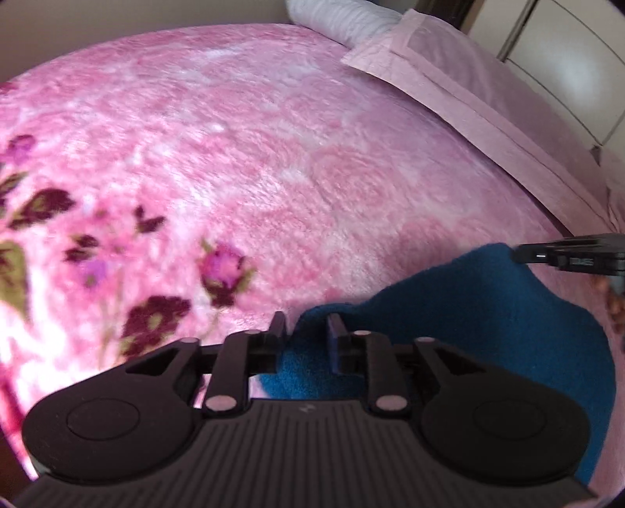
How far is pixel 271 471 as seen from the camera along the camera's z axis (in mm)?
44

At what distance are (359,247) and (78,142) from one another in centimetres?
29.2

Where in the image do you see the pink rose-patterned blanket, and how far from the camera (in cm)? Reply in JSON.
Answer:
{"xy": [273, 156], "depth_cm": 28.7}

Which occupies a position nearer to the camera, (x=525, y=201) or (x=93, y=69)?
(x=93, y=69)

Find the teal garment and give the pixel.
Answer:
(488, 312)

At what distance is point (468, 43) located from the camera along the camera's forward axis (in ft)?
1.505

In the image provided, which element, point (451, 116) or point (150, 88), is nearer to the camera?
point (150, 88)

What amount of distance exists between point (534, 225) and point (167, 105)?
23.76 inches

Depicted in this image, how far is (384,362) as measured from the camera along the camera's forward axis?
0.084 meters

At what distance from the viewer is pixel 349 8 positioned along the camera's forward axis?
1.685ft

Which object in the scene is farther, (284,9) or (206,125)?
(284,9)

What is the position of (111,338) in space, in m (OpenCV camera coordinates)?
(-0.115, 0.047, 0.141)

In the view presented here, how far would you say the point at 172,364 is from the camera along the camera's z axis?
0.253 ft

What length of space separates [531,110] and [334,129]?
1.505ft

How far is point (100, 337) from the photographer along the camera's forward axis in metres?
0.138

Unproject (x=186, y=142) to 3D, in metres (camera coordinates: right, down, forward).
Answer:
(-0.120, -0.115, 0.257)

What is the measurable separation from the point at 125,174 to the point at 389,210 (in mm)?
258

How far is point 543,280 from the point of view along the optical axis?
0.339 metres

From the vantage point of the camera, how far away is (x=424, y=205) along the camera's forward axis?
329 millimetres
